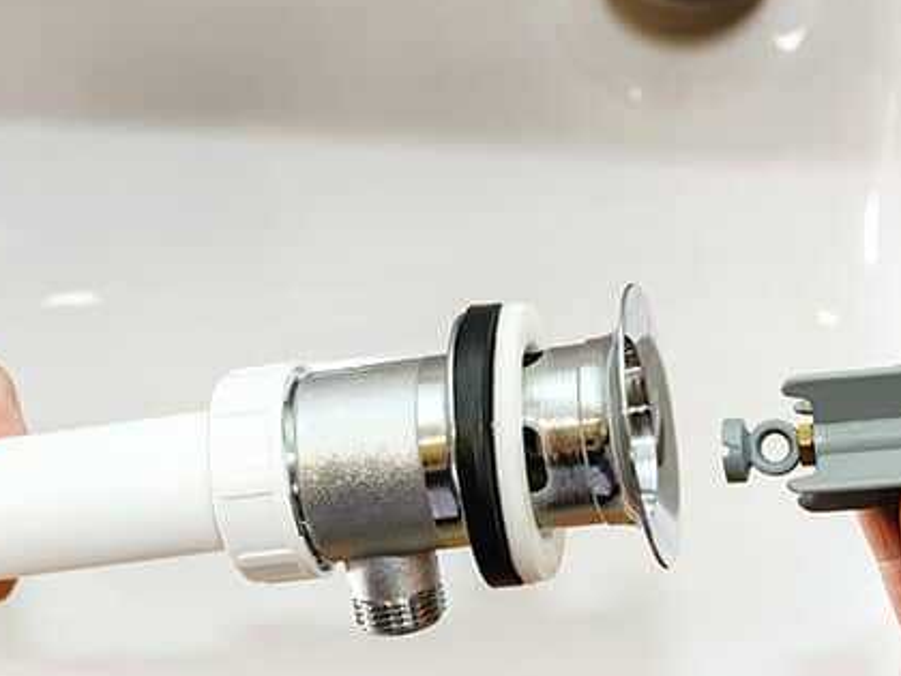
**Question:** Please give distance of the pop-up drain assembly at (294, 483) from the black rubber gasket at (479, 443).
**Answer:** Roughly 4.7 centimetres

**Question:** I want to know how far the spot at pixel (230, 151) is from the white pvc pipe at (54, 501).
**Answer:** Roughly 30.9 centimetres

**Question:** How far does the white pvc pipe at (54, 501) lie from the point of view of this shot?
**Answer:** Roughly 74.8 centimetres

